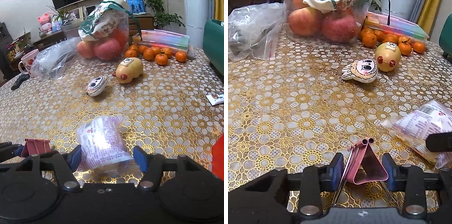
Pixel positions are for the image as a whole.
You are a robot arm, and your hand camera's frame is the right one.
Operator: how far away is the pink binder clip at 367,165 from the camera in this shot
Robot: about 12.6 centimeters
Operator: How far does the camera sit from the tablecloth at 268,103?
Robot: about 21.8 centimeters
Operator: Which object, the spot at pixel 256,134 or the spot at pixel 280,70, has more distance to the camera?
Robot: the spot at pixel 280,70
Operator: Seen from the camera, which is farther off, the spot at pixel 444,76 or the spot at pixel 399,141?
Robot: the spot at pixel 444,76
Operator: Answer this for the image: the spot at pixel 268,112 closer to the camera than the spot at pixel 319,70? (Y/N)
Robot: Y
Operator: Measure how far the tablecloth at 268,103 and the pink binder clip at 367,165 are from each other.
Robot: about 15.2 centimeters
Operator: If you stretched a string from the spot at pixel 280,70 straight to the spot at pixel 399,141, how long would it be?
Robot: about 21.1 centimeters
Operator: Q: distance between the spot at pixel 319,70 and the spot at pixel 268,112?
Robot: about 11.9 centimeters
